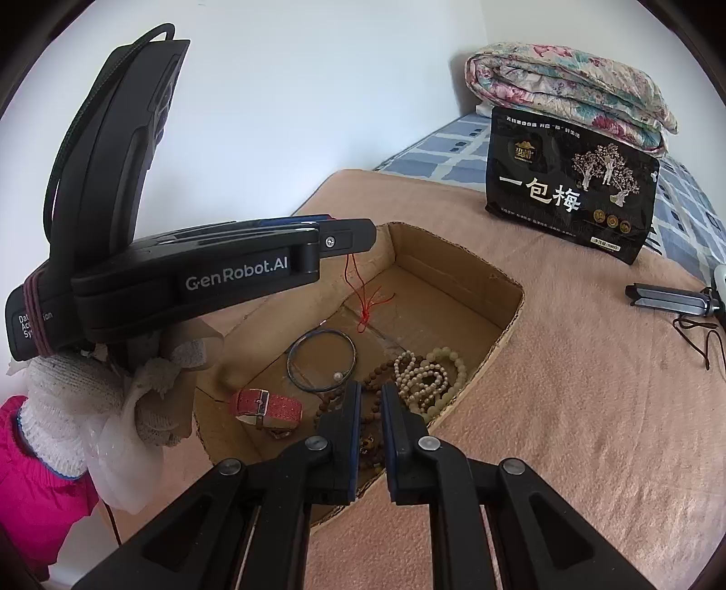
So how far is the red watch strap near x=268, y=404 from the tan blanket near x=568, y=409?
24.2 cm.

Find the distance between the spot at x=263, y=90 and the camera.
30.6 cm.

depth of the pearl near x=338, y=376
24.5 cm.

